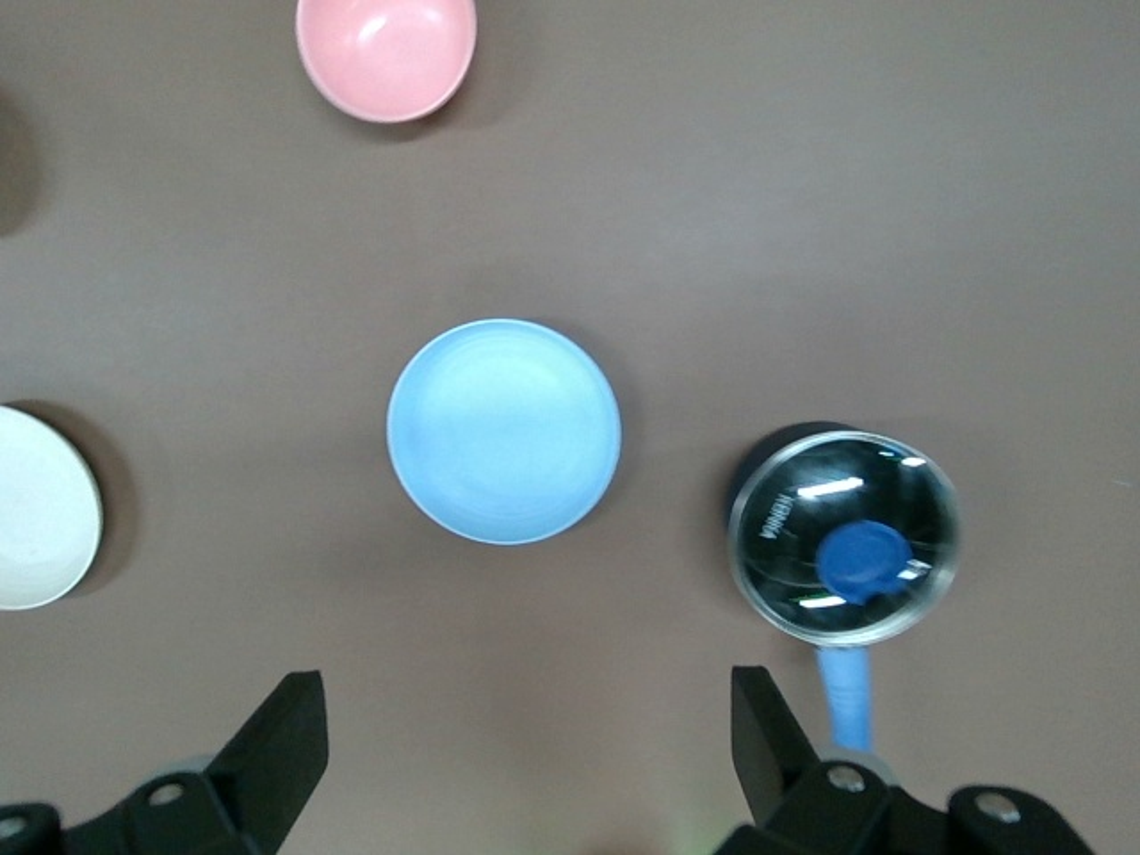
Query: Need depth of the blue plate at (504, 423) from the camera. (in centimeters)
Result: It's roughly 60.8 centimeters from the lens.
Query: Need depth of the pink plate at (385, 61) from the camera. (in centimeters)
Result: It's roughly 55.6 centimeters from the lens.
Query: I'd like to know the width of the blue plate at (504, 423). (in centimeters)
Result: It measures about 20.0 centimeters.
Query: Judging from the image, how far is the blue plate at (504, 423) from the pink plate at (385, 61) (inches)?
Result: Best guess: 12.3 inches.
